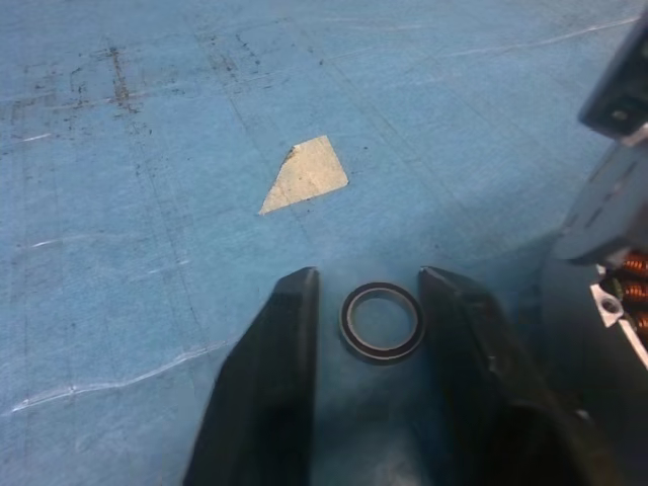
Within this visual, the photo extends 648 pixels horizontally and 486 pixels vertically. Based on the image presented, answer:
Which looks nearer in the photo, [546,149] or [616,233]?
[616,233]

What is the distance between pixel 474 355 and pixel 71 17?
247mm

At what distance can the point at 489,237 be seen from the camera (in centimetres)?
11.1

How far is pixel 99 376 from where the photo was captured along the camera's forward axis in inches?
3.62

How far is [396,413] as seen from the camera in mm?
85

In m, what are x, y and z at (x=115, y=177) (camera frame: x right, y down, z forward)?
(-0.070, -0.023, 0.131)

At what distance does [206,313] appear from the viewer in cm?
10.0

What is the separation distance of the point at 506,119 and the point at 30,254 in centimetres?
15.9

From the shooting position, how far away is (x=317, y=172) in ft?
0.42

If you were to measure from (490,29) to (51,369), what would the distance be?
0.682 ft

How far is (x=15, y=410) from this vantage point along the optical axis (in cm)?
8.8

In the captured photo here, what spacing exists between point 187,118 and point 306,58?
58 mm

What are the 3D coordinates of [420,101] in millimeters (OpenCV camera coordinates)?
(35, -54, 149)

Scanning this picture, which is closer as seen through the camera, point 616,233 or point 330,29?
point 616,233

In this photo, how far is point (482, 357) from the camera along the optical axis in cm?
6.9

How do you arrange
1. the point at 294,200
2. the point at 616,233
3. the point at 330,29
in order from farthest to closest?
the point at 330,29, the point at 294,200, the point at 616,233

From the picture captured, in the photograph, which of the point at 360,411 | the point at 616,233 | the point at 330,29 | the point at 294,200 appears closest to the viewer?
the point at 616,233

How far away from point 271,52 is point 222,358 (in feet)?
0.45

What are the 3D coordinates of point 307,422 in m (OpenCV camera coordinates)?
(-0.003, 0.030, 0.067)

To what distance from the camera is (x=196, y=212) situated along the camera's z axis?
4.74 inches

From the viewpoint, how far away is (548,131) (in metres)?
0.14

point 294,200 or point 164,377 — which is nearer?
point 164,377

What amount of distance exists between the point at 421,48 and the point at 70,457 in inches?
7.25
